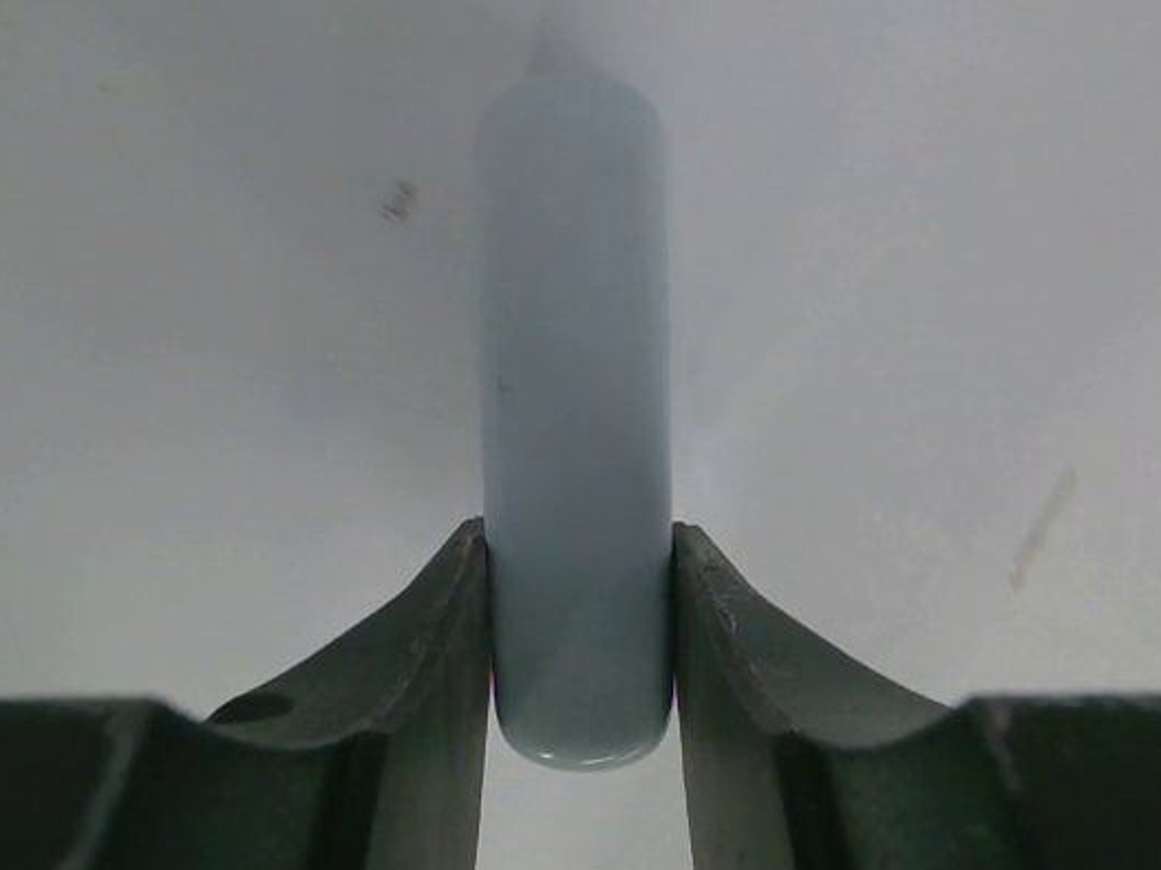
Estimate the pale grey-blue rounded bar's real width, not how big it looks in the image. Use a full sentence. The width across the pale grey-blue rounded bar works out to 28mm.
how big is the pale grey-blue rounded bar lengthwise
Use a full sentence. At its longest, the pale grey-blue rounded bar measures roughly 106mm.
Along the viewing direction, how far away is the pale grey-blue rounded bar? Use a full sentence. Seen from the camera, the pale grey-blue rounded bar lies at a depth of 129mm.
